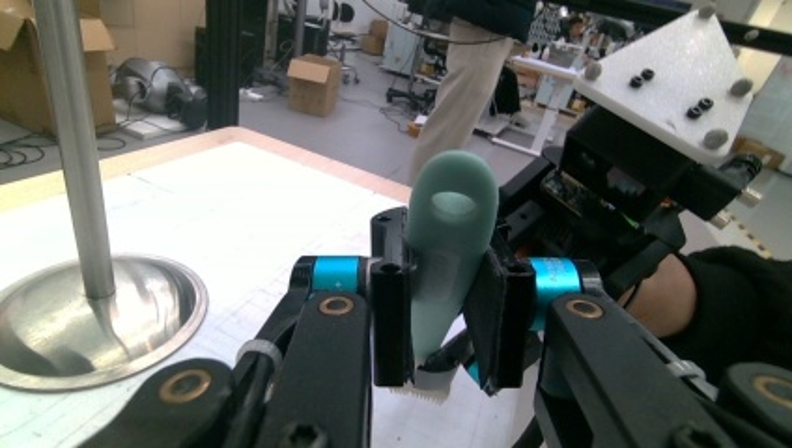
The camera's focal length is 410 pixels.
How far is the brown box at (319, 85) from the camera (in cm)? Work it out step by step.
Real span ≈ 32.6 cm
Edges: (290, 82), (337, 87)
Apparent span = √((337 - 290)² + (87 - 82)²) = 47 px
Depth = focal length · real span / apparent span = 410 · 32.6 / 47 = 284.4 cm
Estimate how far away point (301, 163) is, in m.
0.65
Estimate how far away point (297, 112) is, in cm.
289.5
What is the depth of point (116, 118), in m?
2.11
